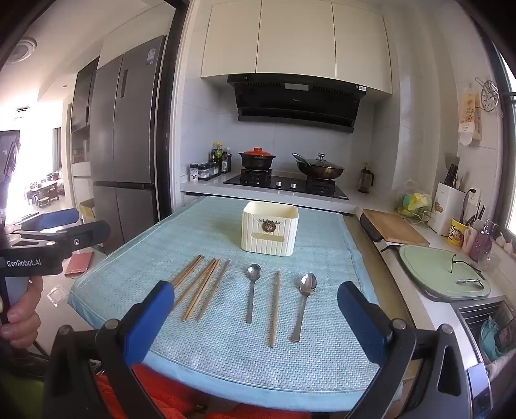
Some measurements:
* **breadth of the red-lidded pot:** 204 millimetres
* **real distance the red-lidded pot at (255, 159) to the fridge at (122, 114):** 1021 millimetres
* **the red-lidded pot distance from lens:** 1236 millimetres
* **the cream ribbed utensil box measured width:** 158 millimetres
* **deeper object, the fridge vs the cream ribbed utensil box:** the fridge
* **the chopstick at (213, 288) range from camera:** 435 millimetres
